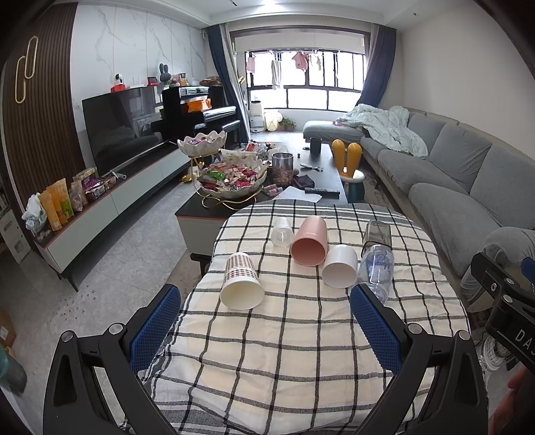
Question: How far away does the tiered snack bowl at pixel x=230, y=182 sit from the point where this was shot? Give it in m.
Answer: Around 0.773 metres.

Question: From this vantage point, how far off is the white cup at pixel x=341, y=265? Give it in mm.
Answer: Around 337 millimetres.

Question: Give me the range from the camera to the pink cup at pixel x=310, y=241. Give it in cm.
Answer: Around 40.5 centimetres.

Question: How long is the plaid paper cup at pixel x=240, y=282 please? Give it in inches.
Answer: Around 3.9 inches.

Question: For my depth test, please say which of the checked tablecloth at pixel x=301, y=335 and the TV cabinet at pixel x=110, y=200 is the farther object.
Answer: The TV cabinet.

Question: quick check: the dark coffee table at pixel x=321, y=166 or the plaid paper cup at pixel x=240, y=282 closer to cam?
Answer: The plaid paper cup.

